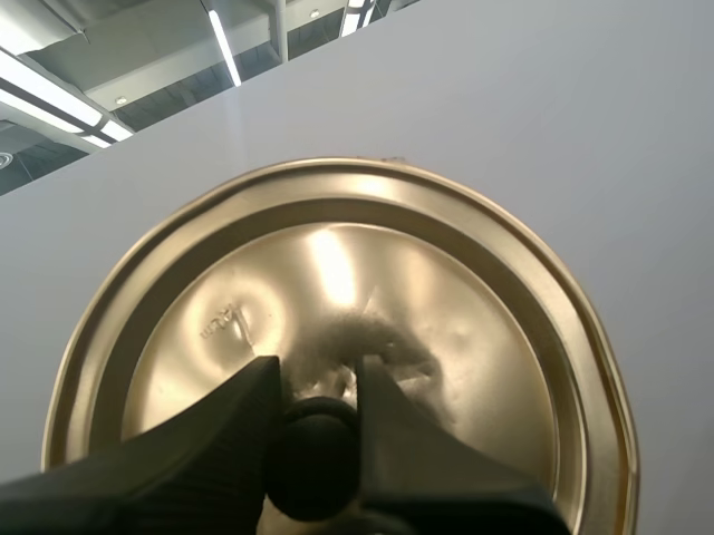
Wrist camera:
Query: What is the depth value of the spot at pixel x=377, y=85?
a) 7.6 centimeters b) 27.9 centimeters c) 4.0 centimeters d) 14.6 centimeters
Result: b) 27.9 centimeters
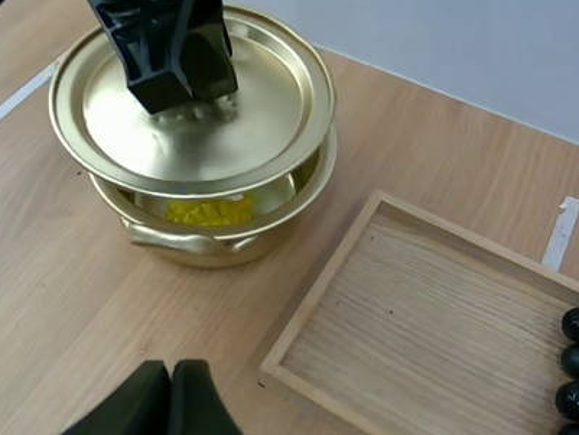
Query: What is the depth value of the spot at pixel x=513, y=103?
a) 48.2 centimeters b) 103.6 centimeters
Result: a) 48.2 centimeters
